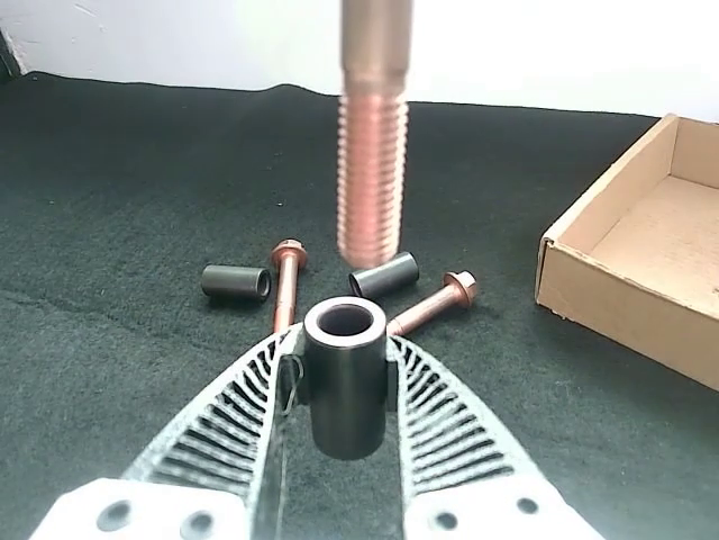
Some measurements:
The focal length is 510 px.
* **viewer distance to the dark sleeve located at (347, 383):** 4.4 inches.
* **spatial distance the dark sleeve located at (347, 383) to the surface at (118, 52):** 22.7 inches.
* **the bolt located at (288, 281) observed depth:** 10.8 inches.
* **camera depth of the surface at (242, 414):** 3.8 inches.
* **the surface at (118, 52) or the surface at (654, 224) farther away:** The surface at (118, 52).
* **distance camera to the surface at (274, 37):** 18.7 inches.
